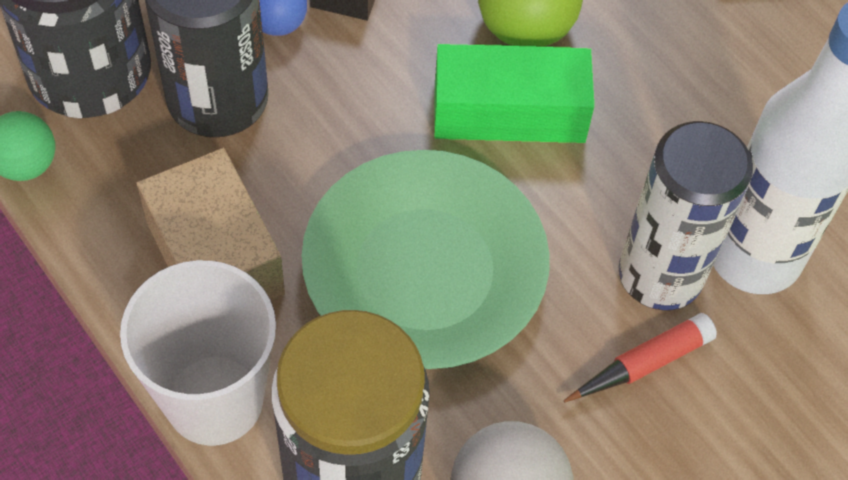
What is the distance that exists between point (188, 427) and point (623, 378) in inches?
9.85

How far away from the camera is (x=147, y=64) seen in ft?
3.081

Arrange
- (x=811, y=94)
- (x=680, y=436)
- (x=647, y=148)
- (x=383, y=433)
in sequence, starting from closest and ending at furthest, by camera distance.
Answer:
(x=383, y=433), (x=811, y=94), (x=680, y=436), (x=647, y=148)

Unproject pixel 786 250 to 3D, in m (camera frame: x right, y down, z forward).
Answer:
(0.209, 0.006, 0.845)

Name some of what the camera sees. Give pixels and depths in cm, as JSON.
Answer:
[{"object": "ball", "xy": [24, 146], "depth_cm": 88.1}, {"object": "cup", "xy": [202, 348], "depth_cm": 84.6}]

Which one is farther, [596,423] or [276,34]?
[276,34]

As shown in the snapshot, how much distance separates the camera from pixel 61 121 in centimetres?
93.5

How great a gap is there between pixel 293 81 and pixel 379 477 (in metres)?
0.328

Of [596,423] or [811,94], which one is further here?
[596,423]

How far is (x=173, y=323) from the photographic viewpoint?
2.670 ft

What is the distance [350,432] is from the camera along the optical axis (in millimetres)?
686

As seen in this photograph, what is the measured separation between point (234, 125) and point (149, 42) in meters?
0.097

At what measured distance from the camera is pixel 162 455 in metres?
1.795

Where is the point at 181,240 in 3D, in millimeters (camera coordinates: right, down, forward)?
(-139, 0, 840)

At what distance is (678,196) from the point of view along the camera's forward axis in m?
0.773

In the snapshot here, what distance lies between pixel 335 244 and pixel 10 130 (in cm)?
20.7

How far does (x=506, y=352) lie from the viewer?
0.869 metres

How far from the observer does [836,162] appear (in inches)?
30.21
